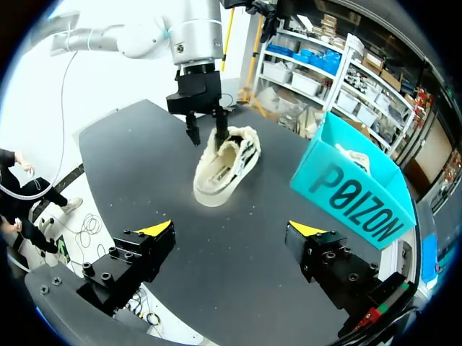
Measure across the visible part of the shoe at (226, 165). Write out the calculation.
True size ≈ 10.4 cm
Edge pixels: (201, 155), (246, 174)
Size in pixels = √((246 − 201)² + (174 − 155)²) = 49 px
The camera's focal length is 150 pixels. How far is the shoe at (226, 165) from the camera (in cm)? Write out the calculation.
Distance from the camera = focal length × true size ÷ size in pixels = 150 × 10.4 ÷ 49 = 31.8 cm
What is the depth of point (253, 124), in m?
0.568
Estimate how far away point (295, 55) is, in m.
1.522
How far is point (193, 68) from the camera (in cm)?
21.7
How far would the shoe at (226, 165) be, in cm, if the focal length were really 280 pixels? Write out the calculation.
Distance from the camera = focal length × true size ÷ size in pixels = 280 × 10.4 ÷ 49 = 59.4 cm
